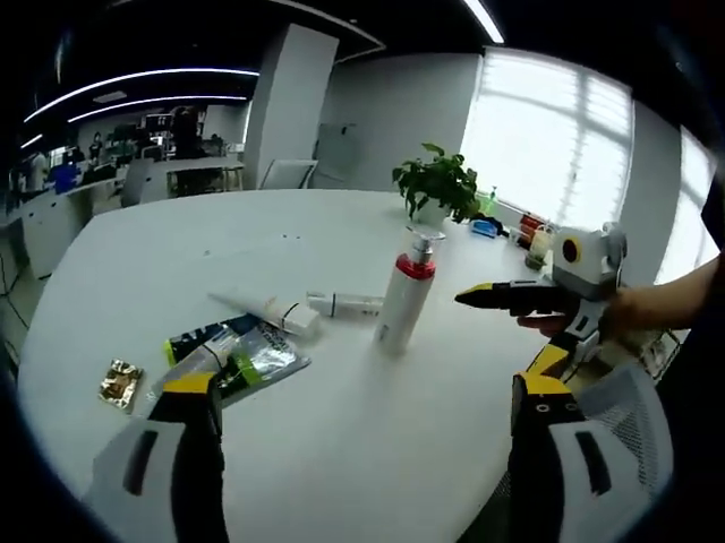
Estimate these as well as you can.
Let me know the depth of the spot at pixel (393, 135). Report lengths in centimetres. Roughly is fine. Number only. 262
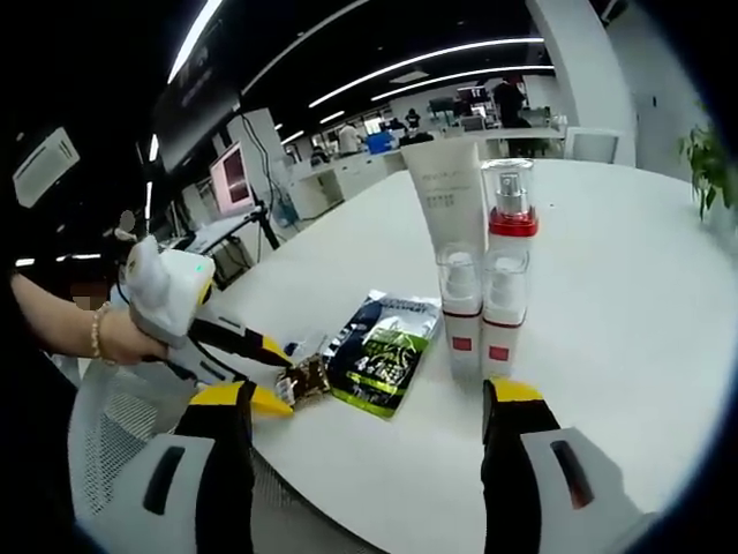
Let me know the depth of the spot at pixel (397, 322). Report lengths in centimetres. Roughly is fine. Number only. 29
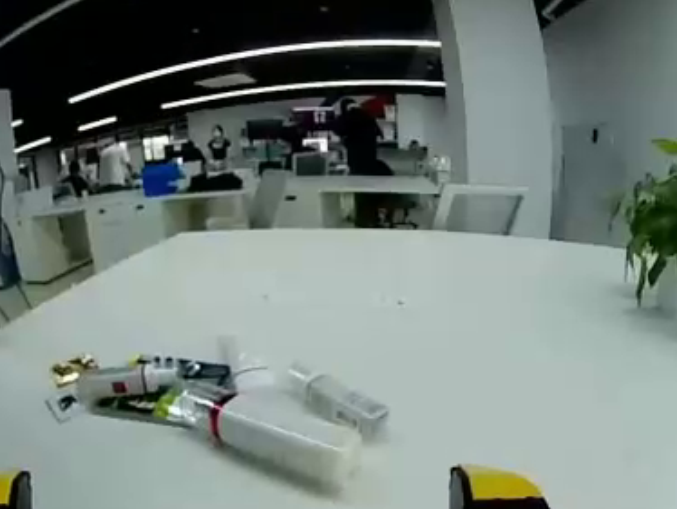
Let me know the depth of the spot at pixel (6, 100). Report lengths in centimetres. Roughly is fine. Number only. 313
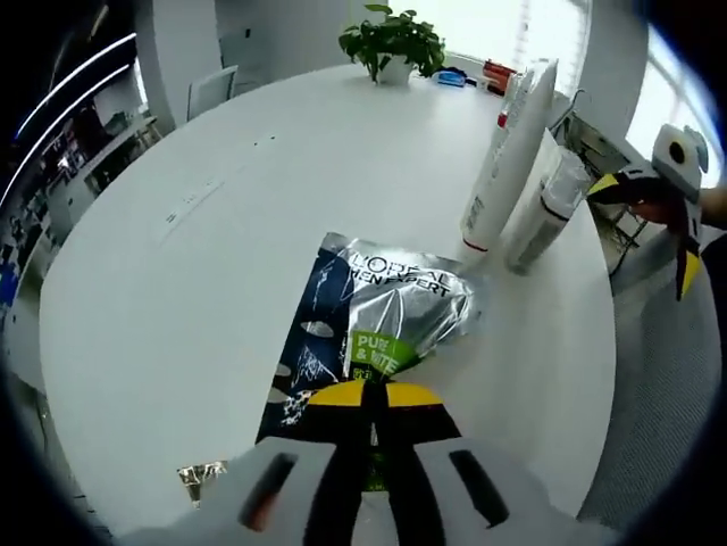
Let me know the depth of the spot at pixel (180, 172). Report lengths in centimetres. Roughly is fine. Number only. 33
